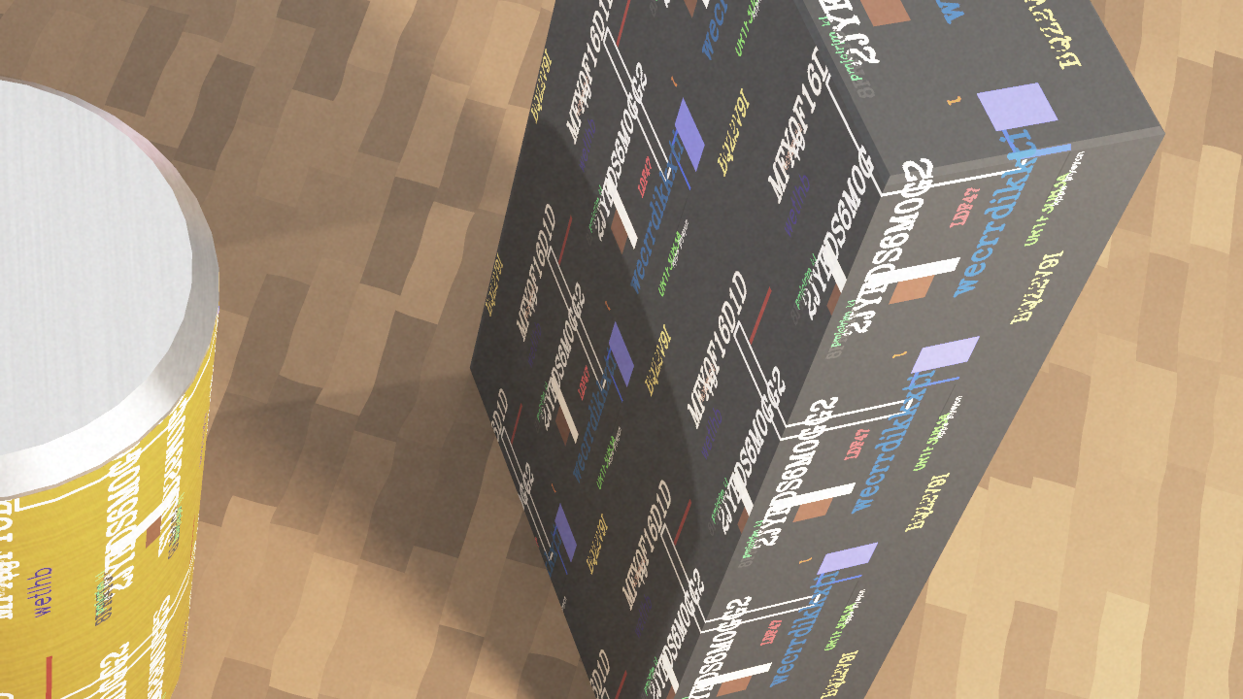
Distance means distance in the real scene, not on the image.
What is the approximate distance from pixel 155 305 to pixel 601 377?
9.1 cm

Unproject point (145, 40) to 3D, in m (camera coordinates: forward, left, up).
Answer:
(0.549, 0.096, 0.062)

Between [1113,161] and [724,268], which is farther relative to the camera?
[724,268]

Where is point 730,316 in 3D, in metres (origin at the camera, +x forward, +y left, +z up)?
(0.389, -0.016, 0.005)

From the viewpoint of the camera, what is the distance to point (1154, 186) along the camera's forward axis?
575 mm

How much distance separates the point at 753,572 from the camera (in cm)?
41.3

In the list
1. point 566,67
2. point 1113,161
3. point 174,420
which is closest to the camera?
point 1113,161

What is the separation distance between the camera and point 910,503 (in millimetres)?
412

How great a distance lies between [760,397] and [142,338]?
86 mm

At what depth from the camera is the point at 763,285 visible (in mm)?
375

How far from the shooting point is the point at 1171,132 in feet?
1.92

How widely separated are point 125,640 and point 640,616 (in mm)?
85

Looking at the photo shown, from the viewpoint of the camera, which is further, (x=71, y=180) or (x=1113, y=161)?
(x=71, y=180)

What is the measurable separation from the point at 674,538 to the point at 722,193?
69 millimetres

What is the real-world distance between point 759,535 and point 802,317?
0.05 meters

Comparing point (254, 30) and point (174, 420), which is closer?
point (174, 420)

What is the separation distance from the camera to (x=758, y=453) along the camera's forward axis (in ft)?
1.27

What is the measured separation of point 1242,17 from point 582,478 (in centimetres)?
22.4

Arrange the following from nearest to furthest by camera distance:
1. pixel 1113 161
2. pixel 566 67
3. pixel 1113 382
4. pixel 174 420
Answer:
1. pixel 1113 161
2. pixel 174 420
3. pixel 566 67
4. pixel 1113 382

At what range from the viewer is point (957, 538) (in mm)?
515

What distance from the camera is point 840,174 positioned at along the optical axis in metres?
0.34

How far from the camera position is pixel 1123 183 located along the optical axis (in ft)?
1.16

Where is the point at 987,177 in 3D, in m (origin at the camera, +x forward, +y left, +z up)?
(0.340, -0.045, 0.021)
